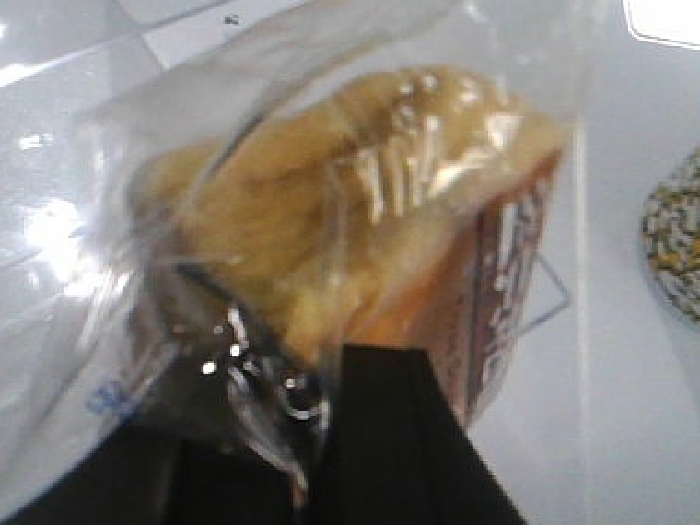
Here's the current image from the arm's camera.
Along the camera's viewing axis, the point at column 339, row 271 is 0.124 metres out.
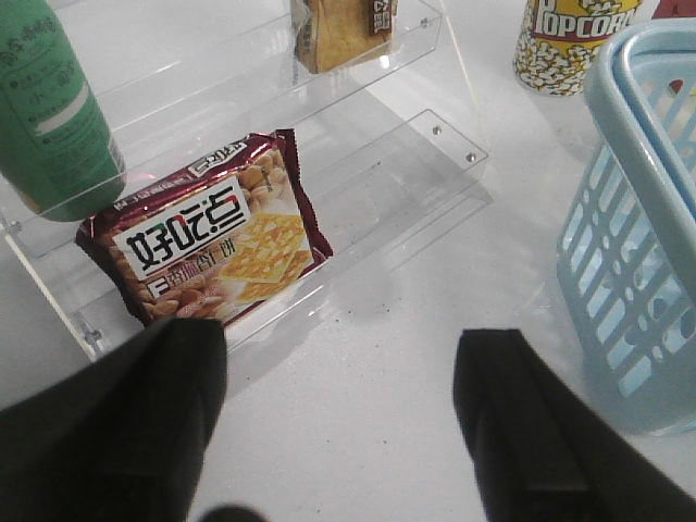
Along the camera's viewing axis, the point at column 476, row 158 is 0.513 metres out.
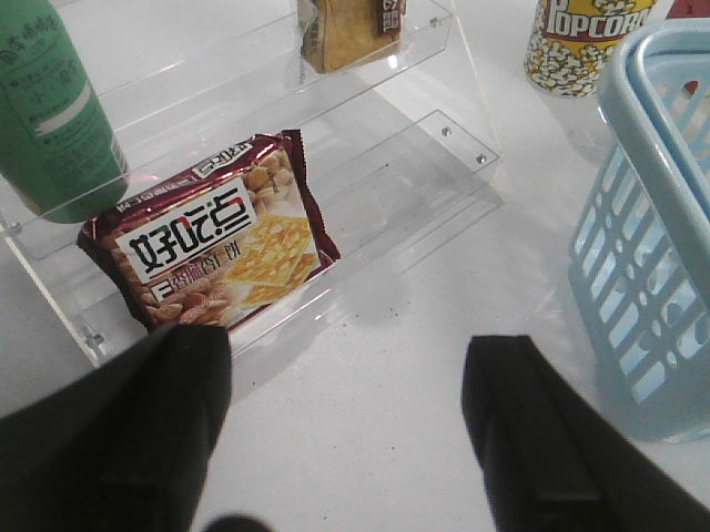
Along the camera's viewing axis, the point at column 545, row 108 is 0.554 metres out.
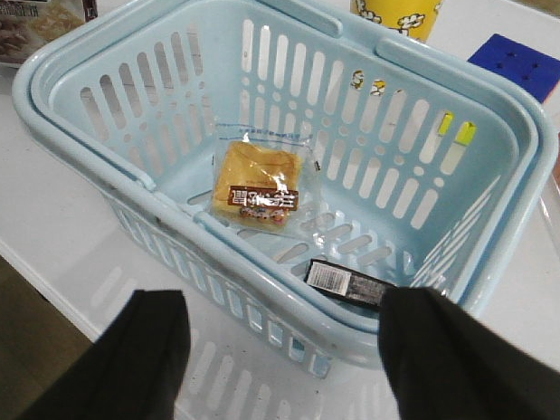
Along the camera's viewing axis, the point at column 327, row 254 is 0.429 metres out.
